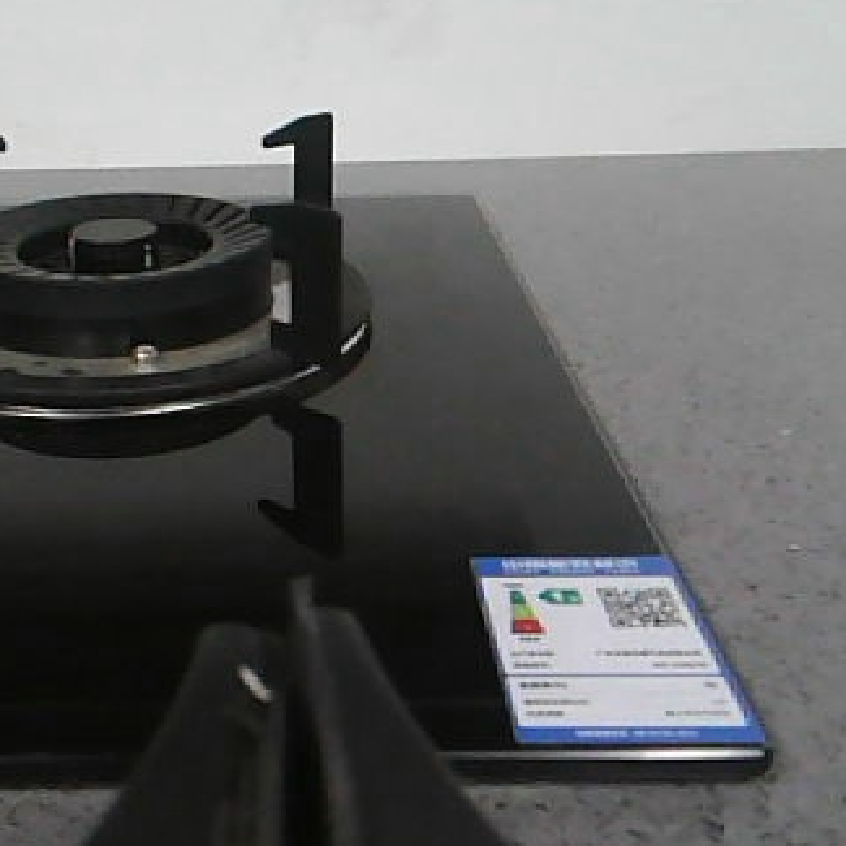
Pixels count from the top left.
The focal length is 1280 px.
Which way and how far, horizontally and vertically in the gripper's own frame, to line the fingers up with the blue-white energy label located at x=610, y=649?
right 2.7 inches, down 3.0 inches
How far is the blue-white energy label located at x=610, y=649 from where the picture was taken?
10.4 inches
